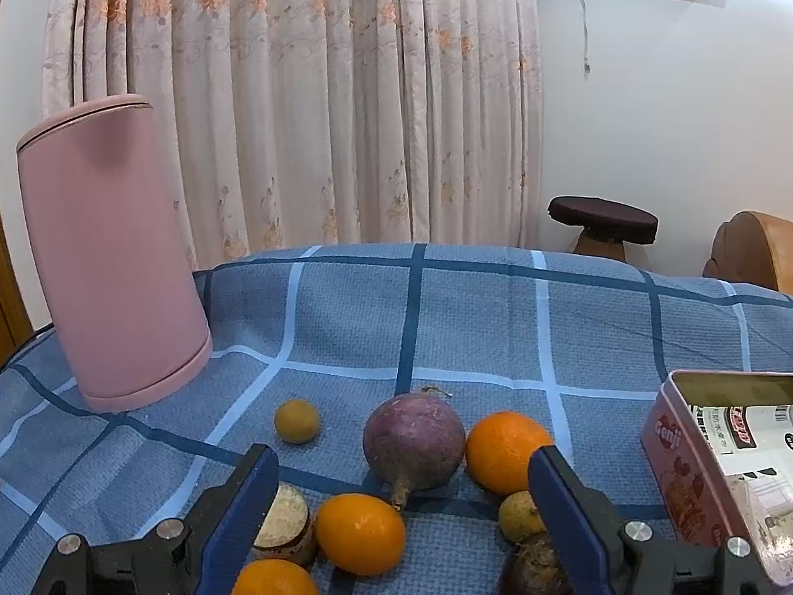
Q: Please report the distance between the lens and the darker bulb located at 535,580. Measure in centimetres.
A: 12.1 centimetres.
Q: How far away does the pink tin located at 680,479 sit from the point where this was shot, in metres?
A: 0.159 metres.
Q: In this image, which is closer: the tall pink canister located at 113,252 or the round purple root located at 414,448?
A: The round purple root.
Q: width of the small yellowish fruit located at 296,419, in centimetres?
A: 2.9 centimetres.
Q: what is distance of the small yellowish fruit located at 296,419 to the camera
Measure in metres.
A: 0.216 metres.
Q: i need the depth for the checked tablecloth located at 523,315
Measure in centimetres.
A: 29.6 centimetres.
